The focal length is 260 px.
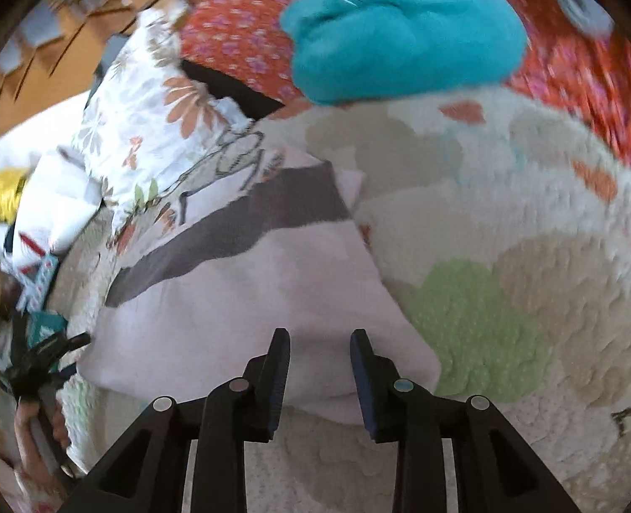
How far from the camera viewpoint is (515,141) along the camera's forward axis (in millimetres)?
182

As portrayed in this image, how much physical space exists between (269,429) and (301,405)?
3.09 inches

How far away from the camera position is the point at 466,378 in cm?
11.0

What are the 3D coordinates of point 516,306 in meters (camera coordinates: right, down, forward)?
(0.120, 0.028, 0.117)

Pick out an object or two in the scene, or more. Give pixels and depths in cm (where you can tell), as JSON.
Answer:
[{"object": "grey band", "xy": [242, 226]}, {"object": "white quilt", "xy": [511, 215], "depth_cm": 15.1}, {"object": "floral pillow", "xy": [155, 118], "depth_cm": 38.3}]

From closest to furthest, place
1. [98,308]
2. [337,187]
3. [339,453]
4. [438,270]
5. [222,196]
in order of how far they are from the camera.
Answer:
[339,453]
[438,270]
[337,187]
[222,196]
[98,308]

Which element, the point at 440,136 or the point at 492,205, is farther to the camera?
the point at 440,136

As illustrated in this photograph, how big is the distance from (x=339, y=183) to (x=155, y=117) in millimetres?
426

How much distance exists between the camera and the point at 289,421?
0.442ft

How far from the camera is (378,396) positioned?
0.071m

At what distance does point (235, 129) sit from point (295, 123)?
5.96 inches

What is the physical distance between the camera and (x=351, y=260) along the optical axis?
0.167 meters

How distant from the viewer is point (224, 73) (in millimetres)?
410

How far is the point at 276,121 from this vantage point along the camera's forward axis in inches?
15.68

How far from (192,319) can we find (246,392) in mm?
140

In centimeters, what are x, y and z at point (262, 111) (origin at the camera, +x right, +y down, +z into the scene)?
(-11.3, -31.3, 48.4)

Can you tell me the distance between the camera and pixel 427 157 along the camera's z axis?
21.9 centimetres

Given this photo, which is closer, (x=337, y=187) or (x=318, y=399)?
(x=318, y=399)
